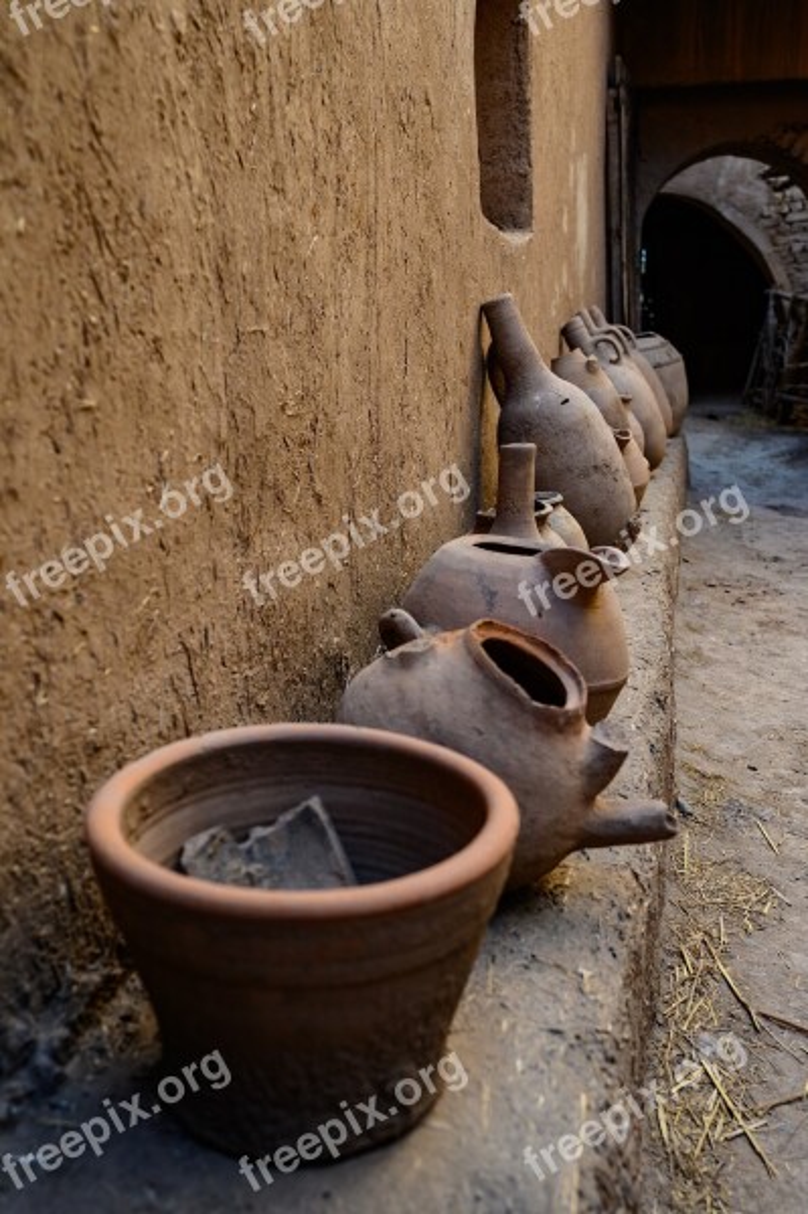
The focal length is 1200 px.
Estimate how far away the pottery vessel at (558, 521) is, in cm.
309.8
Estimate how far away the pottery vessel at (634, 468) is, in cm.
484.8
